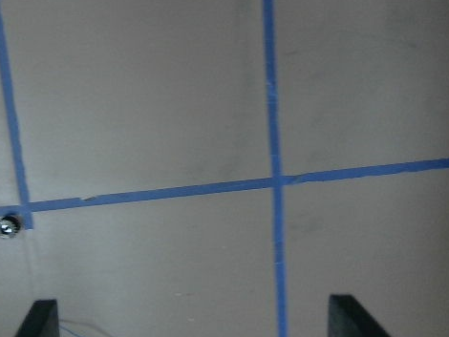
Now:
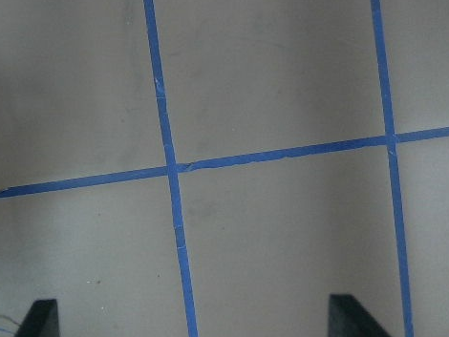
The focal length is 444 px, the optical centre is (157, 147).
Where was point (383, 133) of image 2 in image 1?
out of view
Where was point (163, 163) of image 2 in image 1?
[268, 175]
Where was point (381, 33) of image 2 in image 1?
out of view
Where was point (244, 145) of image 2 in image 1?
[359, 158]
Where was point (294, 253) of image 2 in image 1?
[401, 273]
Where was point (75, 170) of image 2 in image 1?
[171, 179]
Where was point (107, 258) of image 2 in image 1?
[200, 271]
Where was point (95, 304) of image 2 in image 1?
[184, 315]
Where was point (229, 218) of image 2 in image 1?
[335, 235]
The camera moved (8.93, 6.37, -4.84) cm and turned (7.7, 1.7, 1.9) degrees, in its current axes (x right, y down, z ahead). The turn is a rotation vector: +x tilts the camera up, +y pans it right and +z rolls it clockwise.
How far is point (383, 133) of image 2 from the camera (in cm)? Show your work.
Match in image 1: out of view, so can't triangulate
Depth: about 47.7 cm
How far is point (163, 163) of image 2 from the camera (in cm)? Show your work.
Match in image 1: (268, 175)
Lens distortion: small
Without the rotation = (268, 175) rotated by (-7.7, -1.7, -1.9) degrees = (258, 232)
Shift in x = 258 - 163 = 95 px
Pixels from centre = 258 - 157 = 101 px
Depth = (focal length * move right - pixels from centre * move ahead) / shift = (444 * 8.93 - 101 * (-4.84)) / 95 = (3964.92 - (-488.84)) / 95 = 4453.76 / 95 = 46.9 cm
